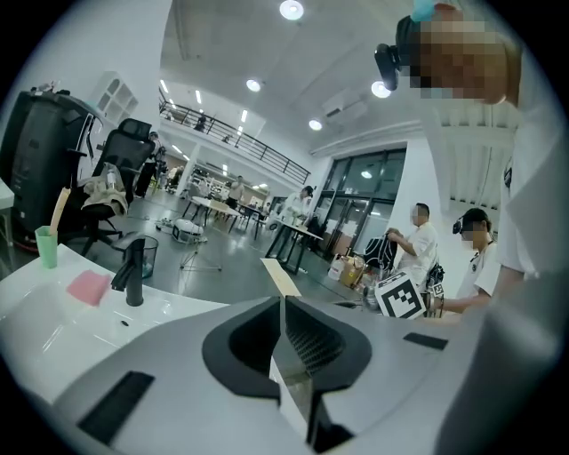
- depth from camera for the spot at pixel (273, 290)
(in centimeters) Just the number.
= 151.6
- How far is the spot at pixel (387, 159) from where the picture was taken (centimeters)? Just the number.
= 352.0
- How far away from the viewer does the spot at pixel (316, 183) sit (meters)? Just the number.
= 5.871
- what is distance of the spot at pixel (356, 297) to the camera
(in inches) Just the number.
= 87.7
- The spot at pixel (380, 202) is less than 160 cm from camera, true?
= no
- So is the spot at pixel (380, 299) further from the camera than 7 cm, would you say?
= yes
